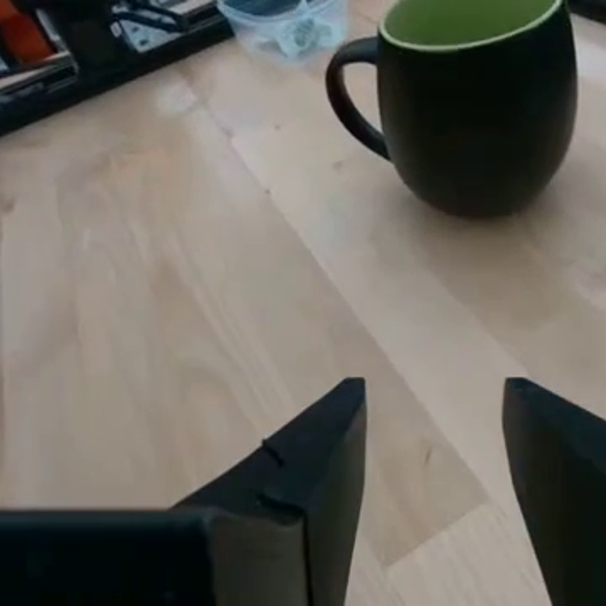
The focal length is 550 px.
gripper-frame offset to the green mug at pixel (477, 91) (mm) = 32 right, 60 up and 160 forward
